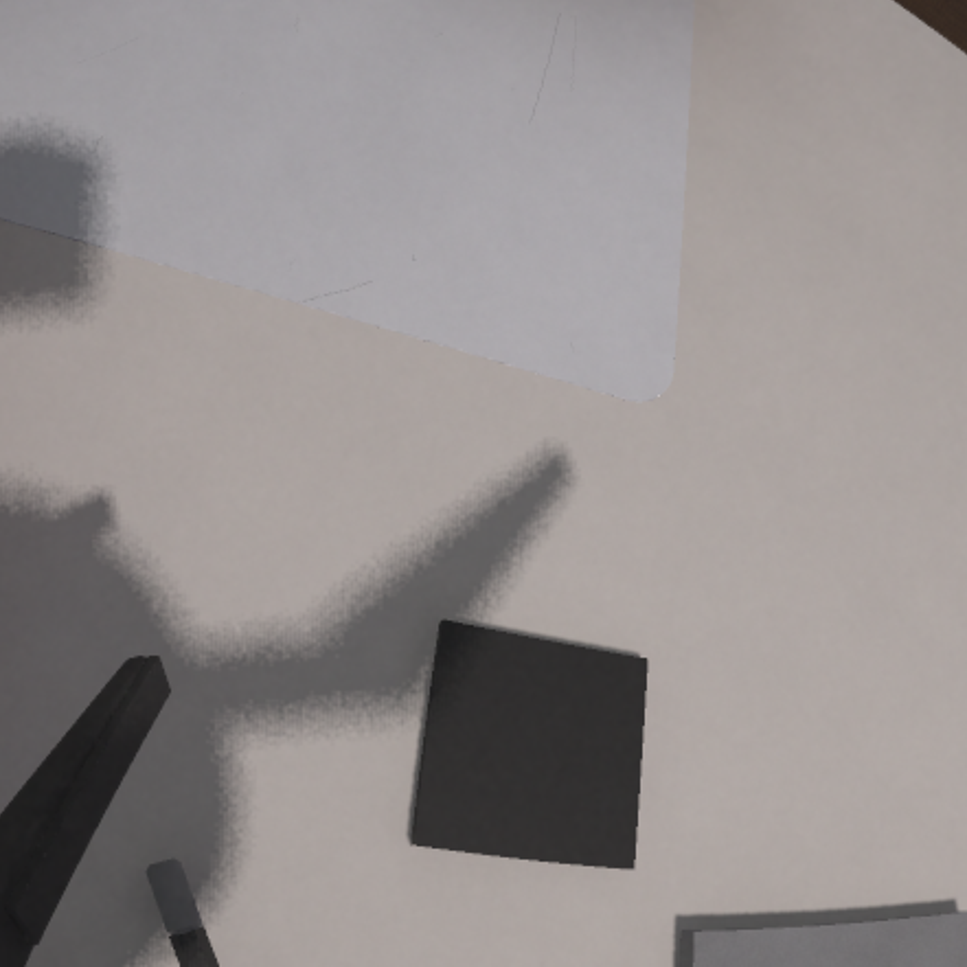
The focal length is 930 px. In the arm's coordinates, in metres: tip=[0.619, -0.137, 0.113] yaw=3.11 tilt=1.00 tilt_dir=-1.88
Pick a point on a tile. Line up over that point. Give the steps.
Tile: pixel (531, 751)
Going straight down, the gripper lands at: (442, 772)
Gap right in the picture ≈ 0.018 m
Gap up in the picture ≈ 0.007 m
Picture right, in the arm's axes = (cos(yaw), sin(yaw)) = (cos(3.11), sin(3.11)) = (-1.000, 0.032)
Picture up, in the arm's axes = (-sin(yaw), cos(yaw)) = (-0.032, -1.000)
Move = gap right × picture right + gap up × picture up = 0.018 × (-1.000, 0.032) + 0.007 × (-0.032, -1.000) = (-0.018, -0.006) m
Goal = tip + move = (0.619, -0.137) + (-0.018, -0.006) = (0.601, -0.143) m
Length of the move = √((-0.018)² + (-0.006)²) = 0.019 m
Lined up to begin with (within 0.02 m)? 0.019 < 0.02, so yes
